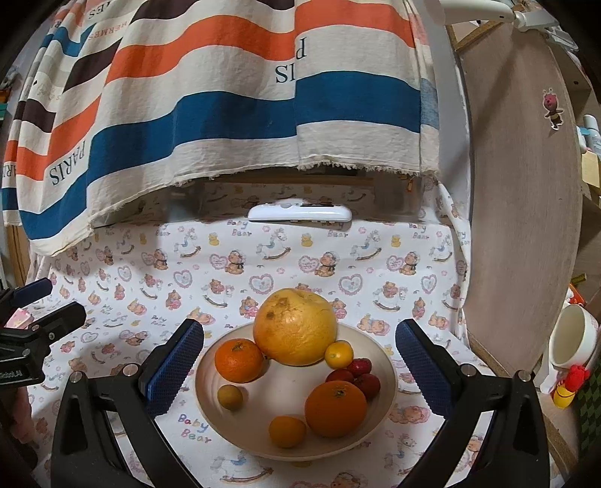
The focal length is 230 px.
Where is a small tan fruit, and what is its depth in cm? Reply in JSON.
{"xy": [230, 396], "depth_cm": 16.8}
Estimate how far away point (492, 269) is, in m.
0.245
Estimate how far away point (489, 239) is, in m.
0.254
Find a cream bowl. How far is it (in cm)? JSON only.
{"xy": [387, 379], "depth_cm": 18.8}
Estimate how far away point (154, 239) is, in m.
0.318
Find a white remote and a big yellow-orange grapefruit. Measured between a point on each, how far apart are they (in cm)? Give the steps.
White remote: pixel (299, 213), depth ~ 29.9 cm
Big yellow-orange grapefruit: pixel (295, 326), depth ~ 20.7 cm
Gap in the image plane ~ 12.0 cm
Depth gap = 29.9 - 20.7 = 9.2 cm
Total distance = sqrt(gap in the image plane**2 + depth gap**2) = sqrt(12.0**2 + 9.2**2) = 15.1 cm
